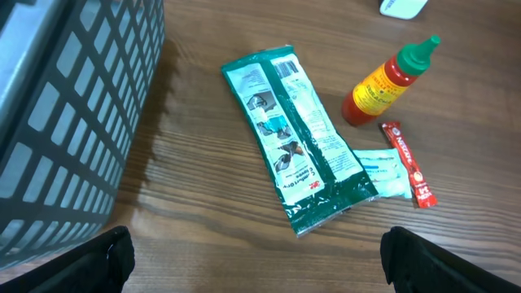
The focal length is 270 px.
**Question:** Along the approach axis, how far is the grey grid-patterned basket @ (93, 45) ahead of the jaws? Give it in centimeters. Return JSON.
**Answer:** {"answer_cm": 13.8}

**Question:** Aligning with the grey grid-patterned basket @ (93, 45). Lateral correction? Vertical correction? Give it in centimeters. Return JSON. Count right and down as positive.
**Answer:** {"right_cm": -12.6, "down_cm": -5.4}

